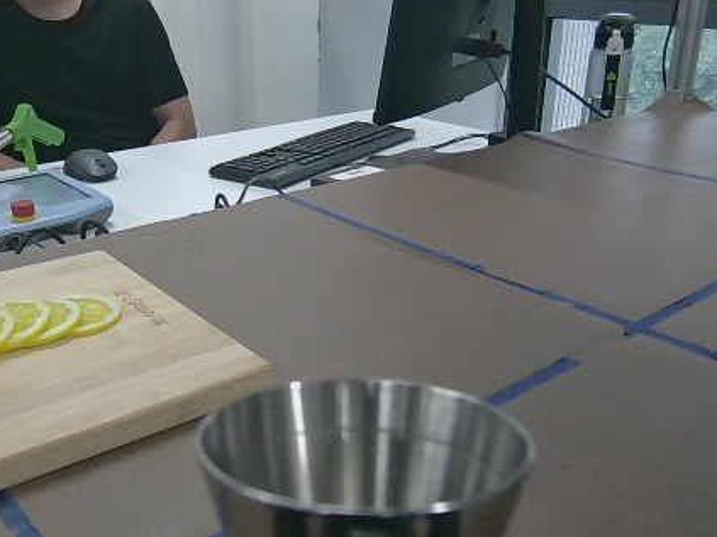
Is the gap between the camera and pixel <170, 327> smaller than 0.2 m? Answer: Nope
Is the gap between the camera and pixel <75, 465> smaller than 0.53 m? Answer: Yep
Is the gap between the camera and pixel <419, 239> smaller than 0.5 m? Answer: Nope
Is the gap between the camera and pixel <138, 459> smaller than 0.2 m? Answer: Nope
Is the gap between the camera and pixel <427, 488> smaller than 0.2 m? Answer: Yep
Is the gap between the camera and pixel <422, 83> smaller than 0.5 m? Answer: Nope
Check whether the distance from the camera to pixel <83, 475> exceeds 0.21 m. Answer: Yep
